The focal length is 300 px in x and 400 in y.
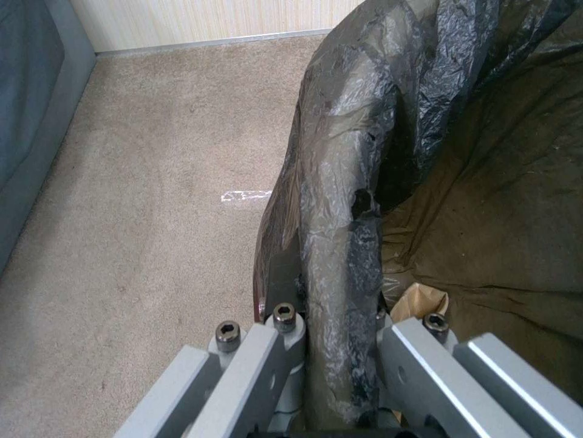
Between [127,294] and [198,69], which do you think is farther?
[198,69]

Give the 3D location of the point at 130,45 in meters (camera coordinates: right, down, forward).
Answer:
(-0.463, -0.388, 0.866)

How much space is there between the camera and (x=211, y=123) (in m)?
0.739

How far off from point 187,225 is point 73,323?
0.234 m

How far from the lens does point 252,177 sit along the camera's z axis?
2.169 feet

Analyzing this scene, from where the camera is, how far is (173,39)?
2.824 feet

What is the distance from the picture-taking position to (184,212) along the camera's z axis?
2.065 feet

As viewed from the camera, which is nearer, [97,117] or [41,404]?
[41,404]

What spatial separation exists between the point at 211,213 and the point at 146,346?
224mm

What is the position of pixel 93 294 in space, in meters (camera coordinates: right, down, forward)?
(-0.365, 0.100, 0.552)

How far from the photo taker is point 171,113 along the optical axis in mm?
760

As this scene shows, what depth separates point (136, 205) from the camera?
63.7 cm

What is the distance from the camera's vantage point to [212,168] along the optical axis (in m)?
0.680

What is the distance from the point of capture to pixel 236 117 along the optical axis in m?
0.742

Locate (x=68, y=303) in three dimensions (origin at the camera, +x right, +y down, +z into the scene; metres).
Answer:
(-0.404, 0.111, 0.543)

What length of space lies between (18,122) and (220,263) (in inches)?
15.68

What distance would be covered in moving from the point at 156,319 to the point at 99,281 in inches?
5.31

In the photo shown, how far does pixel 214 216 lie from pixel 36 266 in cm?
34.4

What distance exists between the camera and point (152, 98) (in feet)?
2.584

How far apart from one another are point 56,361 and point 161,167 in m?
0.342
